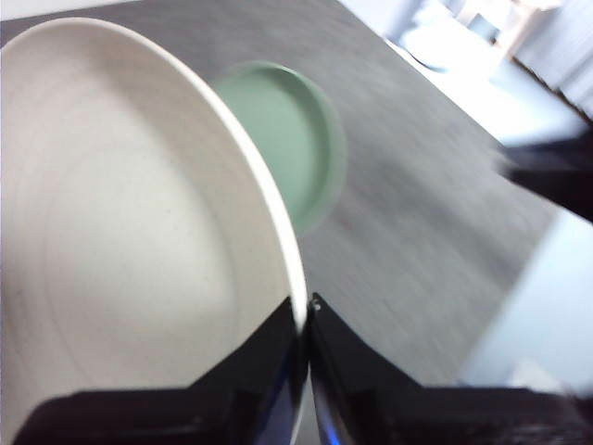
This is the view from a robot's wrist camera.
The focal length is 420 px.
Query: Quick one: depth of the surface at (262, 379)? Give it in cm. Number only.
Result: 8.2
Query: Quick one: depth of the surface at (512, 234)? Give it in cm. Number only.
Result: 72.1
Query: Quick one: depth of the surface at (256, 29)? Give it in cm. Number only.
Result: 79.3
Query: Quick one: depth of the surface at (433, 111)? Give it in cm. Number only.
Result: 85.4
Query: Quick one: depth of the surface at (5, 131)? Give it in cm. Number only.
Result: 18.1
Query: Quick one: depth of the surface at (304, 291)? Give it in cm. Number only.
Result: 11.7
